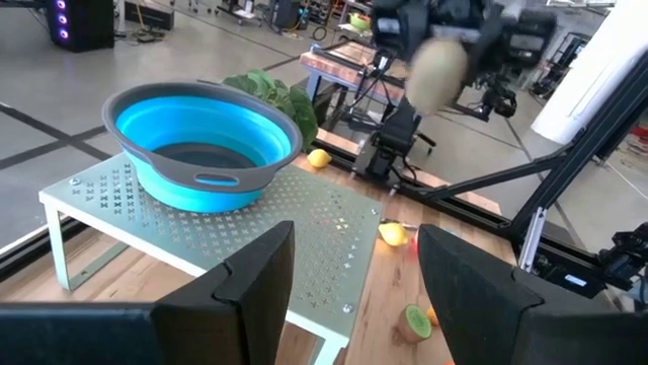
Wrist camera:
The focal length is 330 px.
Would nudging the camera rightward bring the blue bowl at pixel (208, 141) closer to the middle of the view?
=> No
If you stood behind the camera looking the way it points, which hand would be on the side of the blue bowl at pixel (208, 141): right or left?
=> Left
